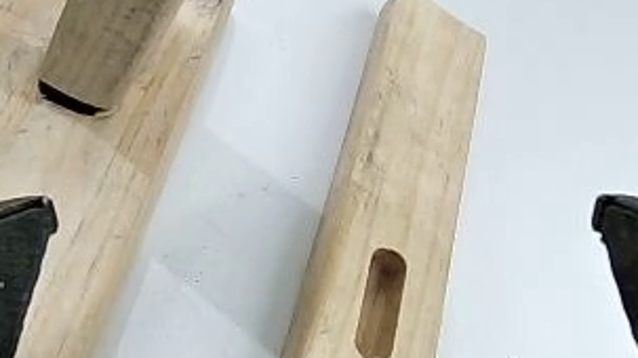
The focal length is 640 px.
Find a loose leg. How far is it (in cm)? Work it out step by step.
Location: (369, 329)
Edges: (295, 313), (435, 351)
Size in pixels = √((435 - 295)² + (351 - 313)²) = 145 px
True size ≈ 3.7 cm
Depth = focal length × true size / size in pixels = 640 × 3.7 / 145 = 16.3 cm
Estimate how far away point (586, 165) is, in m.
0.242
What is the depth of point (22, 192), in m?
0.139
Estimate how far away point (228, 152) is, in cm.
19.0
